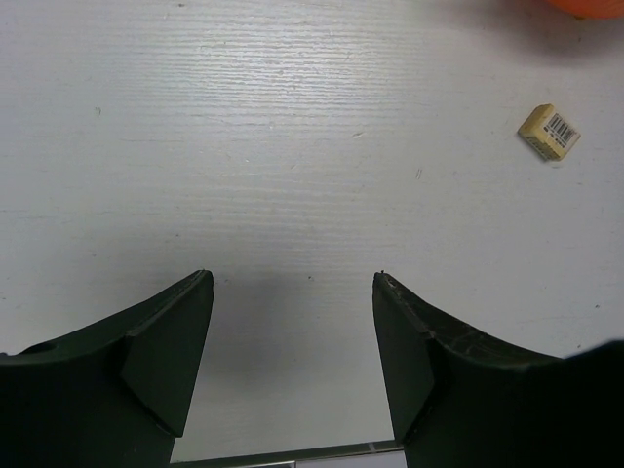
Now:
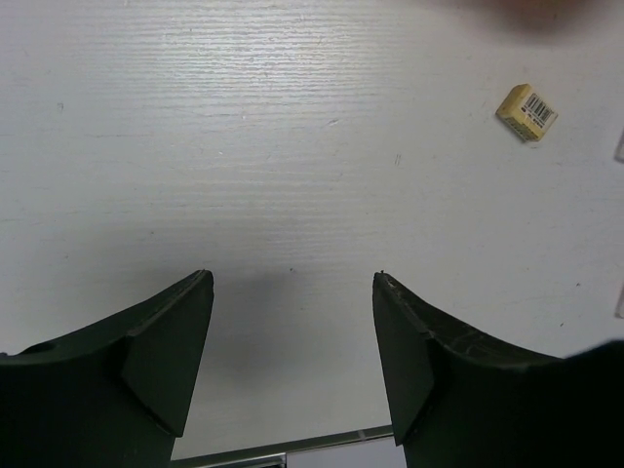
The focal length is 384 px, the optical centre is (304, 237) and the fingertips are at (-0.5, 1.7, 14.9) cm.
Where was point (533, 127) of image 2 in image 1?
[555, 147]
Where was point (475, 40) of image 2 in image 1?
[499, 60]
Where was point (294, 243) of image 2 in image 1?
[314, 251]
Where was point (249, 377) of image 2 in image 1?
[258, 383]
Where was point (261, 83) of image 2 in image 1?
[289, 95]
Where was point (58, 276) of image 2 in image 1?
[83, 274]
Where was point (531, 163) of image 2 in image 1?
[552, 182]
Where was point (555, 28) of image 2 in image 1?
[579, 50]
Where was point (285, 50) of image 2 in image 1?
[313, 64]
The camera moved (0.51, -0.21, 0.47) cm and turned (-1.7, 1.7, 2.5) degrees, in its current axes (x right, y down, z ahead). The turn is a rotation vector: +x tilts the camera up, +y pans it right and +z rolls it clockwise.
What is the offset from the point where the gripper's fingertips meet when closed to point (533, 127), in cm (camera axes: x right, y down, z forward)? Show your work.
Match in image 1: (555, 147)
Lens distortion: small
Corrected for the turn = (555, 147) rotated by (1.7, -1.7, -2.5) degrees = (537, 126)
Disparity in x = 537 − 533 = 4 px, too small to triangulate
Depth ≈ 24.7 cm
Right of the camera ≈ 14.9 cm
Down from the camera ≈ -7.2 cm
From the fingertips = (right, down, depth) − fingertips = (14.9, -7.2, 24.7) − (-0.5, 1.7, 14.9) = (15.4, -8.9, 9.8) cm
Between the fingers? no
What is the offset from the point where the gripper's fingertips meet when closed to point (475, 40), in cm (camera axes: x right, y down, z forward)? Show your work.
Match in image 1: (499, 60)
Lens distortion: small
Corrected for the turn = (499, 60) rotated by (1.7, -1.7, -2.5) degrees = (479, 40)
Disparity in x = 479 − 475 = 4 px, too small to triangulate
Depth ≈ 23.8 cm
Right of the camera ≈ 10.7 cm
Down from the camera ≈ -12.4 cm
From the fingertips = (right, down, depth) − fingertips = (10.7, -12.4, 23.8) − (-0.5, 1.7, 14.9) = (11.2, -14.1, 8.9) cm
Between the fingers? no
